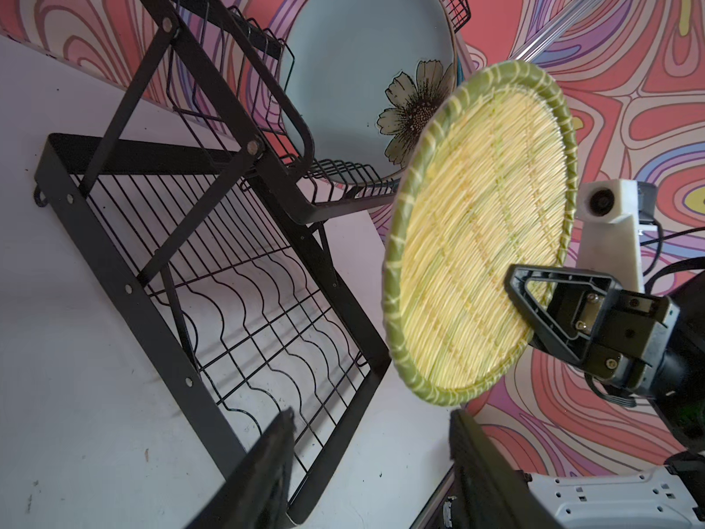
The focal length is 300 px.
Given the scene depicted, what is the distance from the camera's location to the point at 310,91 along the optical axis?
0.34 metres

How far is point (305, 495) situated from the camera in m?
0.30

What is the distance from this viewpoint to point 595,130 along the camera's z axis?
64.3cm

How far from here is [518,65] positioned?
5.59 inches

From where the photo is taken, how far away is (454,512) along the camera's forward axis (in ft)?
1.61

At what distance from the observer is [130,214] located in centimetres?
37.5

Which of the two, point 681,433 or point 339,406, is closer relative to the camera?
point 681,433

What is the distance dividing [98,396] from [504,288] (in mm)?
346

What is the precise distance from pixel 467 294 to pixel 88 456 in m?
0.32

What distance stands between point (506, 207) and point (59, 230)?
415 mm

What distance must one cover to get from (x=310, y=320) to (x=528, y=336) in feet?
1.12

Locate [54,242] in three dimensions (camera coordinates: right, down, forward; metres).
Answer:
(-0.290, -0.020, 0.311)

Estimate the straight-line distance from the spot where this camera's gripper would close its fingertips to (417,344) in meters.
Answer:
0.06

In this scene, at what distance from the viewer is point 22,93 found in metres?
0.36

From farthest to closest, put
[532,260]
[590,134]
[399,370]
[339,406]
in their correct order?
[590,134] > [339,406] > [532,260] > [399,370]

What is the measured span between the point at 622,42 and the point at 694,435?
2.593 ft

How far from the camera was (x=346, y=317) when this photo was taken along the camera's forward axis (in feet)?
1.71

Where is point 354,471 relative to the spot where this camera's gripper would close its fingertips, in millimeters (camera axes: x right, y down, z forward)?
(-1, 220, 323)

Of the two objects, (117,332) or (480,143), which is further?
(117,332)

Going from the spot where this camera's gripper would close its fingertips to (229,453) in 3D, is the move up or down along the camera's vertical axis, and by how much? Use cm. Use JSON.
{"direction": "down", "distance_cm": 10.7}

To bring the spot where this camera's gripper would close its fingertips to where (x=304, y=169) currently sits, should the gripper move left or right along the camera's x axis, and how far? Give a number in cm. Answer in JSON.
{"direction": "left", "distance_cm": 3.6}

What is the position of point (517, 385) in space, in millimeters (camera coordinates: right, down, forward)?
(411, 280, 713)

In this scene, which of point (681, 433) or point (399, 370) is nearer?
point (399, 370)

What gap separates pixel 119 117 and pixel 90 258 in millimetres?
135

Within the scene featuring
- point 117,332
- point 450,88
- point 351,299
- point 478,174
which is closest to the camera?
point 478,174

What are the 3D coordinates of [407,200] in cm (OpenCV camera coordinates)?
(2.2, -2.4, 11.6)

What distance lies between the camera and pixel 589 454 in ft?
2.04
